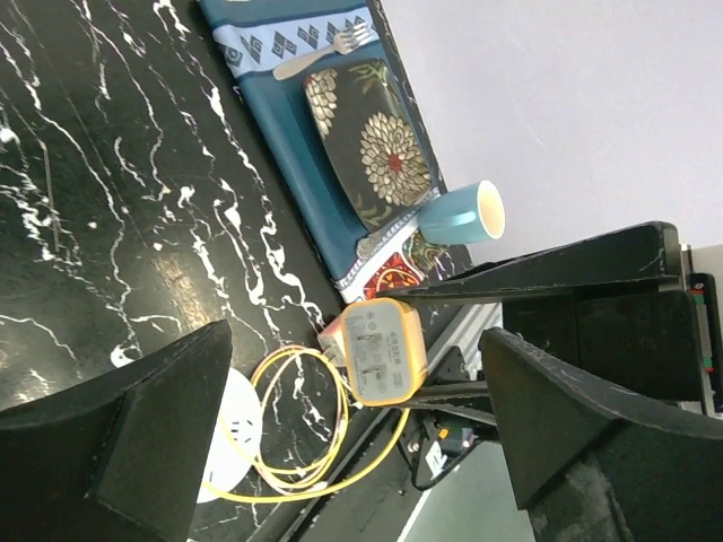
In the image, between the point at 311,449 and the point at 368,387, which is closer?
the point at 368,387

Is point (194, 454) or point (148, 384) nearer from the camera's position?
point (148, 384)

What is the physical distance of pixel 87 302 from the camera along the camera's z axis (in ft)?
1.010

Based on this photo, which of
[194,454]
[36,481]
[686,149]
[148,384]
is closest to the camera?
[36,481]

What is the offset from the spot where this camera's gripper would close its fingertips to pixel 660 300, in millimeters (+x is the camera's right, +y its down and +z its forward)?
(117, -9, 19)

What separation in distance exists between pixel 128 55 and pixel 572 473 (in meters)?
0.417

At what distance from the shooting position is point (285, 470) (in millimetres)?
416

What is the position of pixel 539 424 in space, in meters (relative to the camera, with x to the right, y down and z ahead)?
(0.041, 0.034, 0.101)

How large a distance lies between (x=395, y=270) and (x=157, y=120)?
333 millimetres

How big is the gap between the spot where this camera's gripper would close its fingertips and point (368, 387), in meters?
0.037

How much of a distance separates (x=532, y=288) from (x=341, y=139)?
395mm

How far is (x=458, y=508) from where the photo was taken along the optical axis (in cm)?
63.3

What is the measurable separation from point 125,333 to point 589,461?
1.074 feet

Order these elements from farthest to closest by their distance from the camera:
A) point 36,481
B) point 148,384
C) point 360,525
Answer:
point 360,525 > point 148,384 > point 36,481

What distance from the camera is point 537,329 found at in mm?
221

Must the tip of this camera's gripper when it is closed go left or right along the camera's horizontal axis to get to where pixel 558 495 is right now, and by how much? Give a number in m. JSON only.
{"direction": "right", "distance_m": 0.043}

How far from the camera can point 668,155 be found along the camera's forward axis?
2.021 ft

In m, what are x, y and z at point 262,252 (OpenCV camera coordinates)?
(-0.098, -0.022, 0.432)

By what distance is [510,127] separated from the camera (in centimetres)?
70.6

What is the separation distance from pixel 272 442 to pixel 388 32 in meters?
0.611

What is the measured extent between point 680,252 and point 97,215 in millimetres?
353

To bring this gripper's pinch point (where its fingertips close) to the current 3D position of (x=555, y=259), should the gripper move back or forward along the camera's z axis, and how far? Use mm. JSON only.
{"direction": "forward", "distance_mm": 34}

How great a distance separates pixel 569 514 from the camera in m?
0.087

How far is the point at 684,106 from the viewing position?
584 millimetres

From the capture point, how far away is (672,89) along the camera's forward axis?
1.909ft

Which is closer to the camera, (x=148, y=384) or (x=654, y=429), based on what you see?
(x=654, y=429)

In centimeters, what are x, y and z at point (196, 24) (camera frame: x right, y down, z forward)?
(-15.7, -23.6, 41.0)
